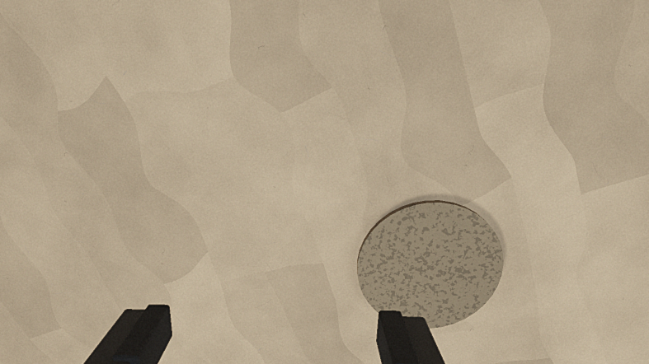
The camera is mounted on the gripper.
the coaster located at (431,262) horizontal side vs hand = Right.
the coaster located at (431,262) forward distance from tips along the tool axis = 110 millimetres.
